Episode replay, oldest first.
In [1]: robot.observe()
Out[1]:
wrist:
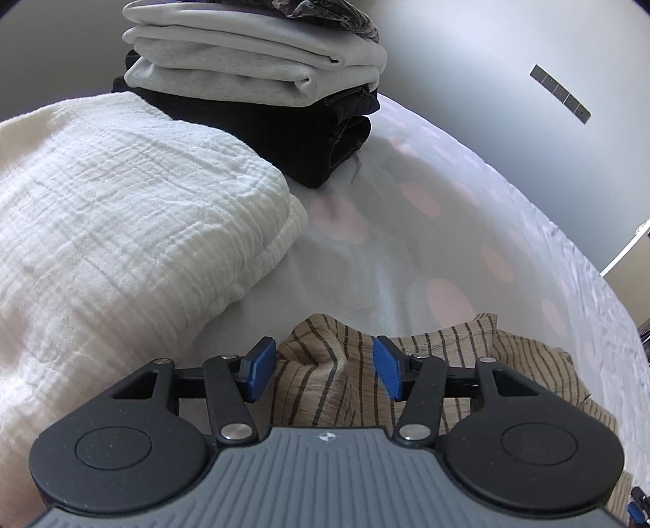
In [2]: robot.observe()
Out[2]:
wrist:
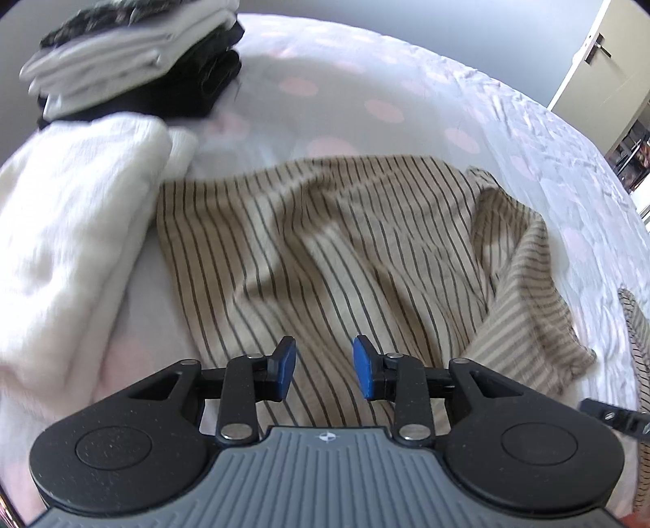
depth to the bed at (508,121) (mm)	604
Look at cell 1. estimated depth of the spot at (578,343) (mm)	387
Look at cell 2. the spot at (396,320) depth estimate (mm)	233
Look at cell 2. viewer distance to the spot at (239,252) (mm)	253
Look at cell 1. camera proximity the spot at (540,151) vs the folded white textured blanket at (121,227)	folded white textured blanket at (121,227)
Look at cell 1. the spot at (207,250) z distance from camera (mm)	131
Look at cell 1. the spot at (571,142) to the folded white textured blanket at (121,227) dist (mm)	1973
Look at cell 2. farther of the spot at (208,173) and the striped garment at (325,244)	spot at (208,173)
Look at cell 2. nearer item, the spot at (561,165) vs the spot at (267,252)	spot at (267,252)
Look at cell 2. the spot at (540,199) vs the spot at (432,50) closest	spot at (540,199)
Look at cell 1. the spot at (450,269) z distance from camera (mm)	333
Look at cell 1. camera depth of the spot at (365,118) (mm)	377
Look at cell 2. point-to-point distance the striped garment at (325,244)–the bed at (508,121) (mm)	681
